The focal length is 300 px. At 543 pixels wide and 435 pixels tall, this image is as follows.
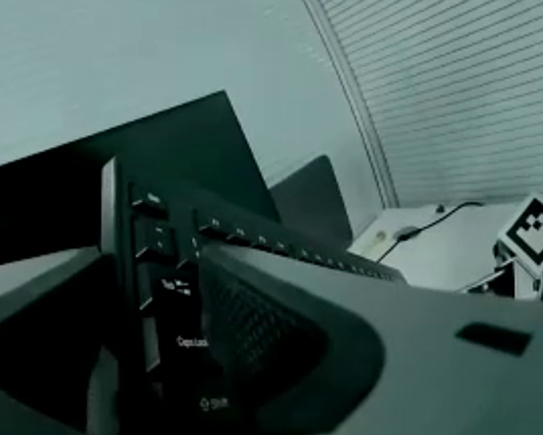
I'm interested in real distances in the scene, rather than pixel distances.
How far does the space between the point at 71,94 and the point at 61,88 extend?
2.2 cm

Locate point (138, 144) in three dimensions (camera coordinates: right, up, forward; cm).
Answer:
(-17.1, 8.9, 37.0)

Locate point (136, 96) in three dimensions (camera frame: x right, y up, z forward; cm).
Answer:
(-24.5, 21.9, 50.1)

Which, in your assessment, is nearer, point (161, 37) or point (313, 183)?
point (161, 37)

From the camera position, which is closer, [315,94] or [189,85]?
[189,85]

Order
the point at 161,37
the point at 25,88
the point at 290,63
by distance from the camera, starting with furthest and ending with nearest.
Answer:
the point at 290,63 > the point at 161,37 > the point at 25,88

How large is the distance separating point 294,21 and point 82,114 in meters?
0.65

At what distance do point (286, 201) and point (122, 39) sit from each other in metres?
0.48

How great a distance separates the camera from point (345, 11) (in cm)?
77.6

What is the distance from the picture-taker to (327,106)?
84.3cm

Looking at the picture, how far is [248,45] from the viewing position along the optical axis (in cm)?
66.3

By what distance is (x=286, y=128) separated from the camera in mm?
749

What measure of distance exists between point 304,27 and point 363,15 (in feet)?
0.56

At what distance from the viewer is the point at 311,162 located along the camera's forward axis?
2.379ft

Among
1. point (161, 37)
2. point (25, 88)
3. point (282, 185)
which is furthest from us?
point (282, 185)

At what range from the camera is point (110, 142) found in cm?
33.9

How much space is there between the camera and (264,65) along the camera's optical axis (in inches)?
27.48

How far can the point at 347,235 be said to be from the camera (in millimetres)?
819

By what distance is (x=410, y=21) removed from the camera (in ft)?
2.27

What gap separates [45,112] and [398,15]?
864 millimetres

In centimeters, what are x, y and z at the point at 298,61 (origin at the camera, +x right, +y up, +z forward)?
(9.5, 40.4, 77.4)

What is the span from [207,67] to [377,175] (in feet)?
2.04

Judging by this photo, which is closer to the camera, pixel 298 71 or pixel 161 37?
pixel 161 37
